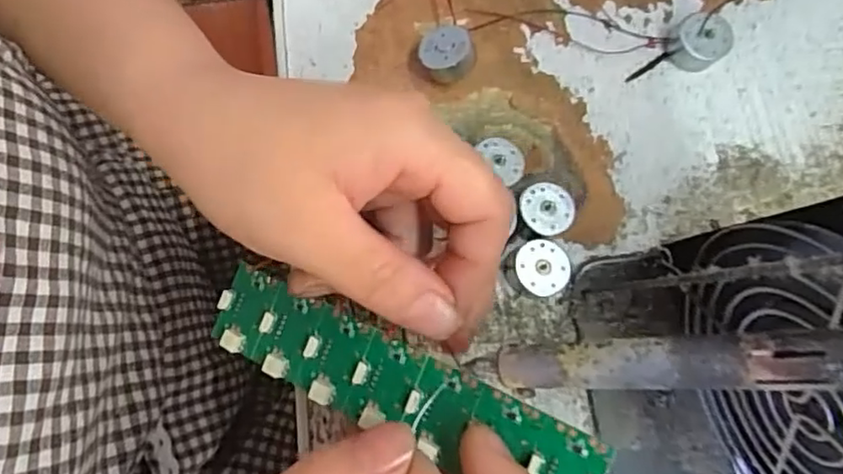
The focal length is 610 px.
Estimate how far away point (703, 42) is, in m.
0.27
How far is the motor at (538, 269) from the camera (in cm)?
25.6
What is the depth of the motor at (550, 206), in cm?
26.3
